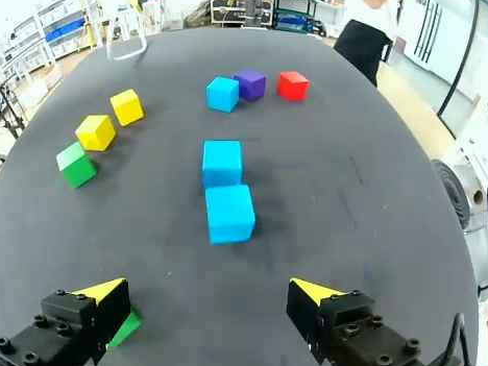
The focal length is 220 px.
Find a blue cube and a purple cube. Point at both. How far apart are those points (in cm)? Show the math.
Blue cube: pixel (232, 218), depth ~ 14.1 cm
Purple cube: pixel (252, 81), depth ~ 23.5 cm
Gap in the image plane ~ 16.1 cm
Depth gap = 23.5 - 14.1 = 9.4 cm
Total distance = sqrt(gap in the image plane**2 + depth gap**2) = sqrt(16.1**2 + 9.4**2) = 18.6 cm
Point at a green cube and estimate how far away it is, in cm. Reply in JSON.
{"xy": [76, 166], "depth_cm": 17.9}
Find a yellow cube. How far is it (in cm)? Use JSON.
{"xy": [127, 105], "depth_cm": 22.5}
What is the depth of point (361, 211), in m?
0.173
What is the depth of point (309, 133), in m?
0.226
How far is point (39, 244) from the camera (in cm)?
16.2
